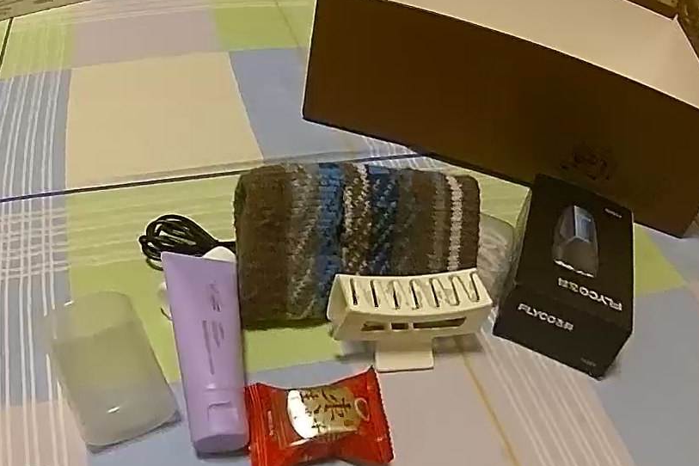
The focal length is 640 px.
<question>If a sideways scanning beam hits the lilac tube after the red candy packet at pixel (x=318, y=421), is it travelling toward the left or right?
A. left
B. right</question>
<answer>A</answer>
<question>If the photo were cut vertically halfway between the red candy packet at pixel (x=318, y=421) and the frosted plastic cup, would the red candy packet at pixel (x=318, y=421) be on the right or left piece?
A. left
B. right</question>
<answer>B</answer>
<question>To get the frosted plastic cup out of the picture by the longest sideways route, do I slide it right or left?
A. left
B. right</question>
<answer>B</answer>
